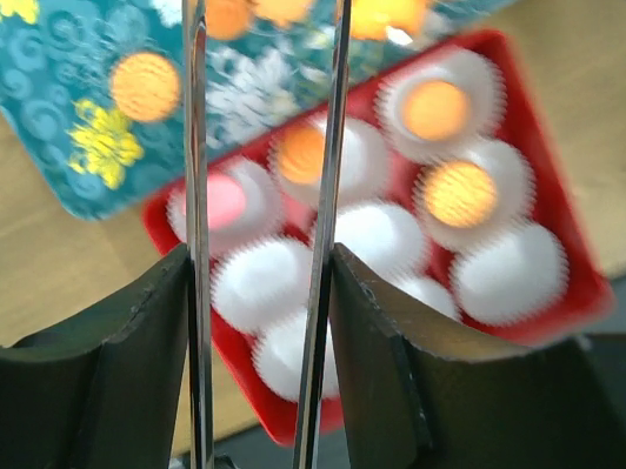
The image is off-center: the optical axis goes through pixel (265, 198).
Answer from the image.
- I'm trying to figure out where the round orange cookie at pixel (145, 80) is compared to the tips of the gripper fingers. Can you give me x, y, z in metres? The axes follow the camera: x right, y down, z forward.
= (-0.081, -0.100, 0.168)
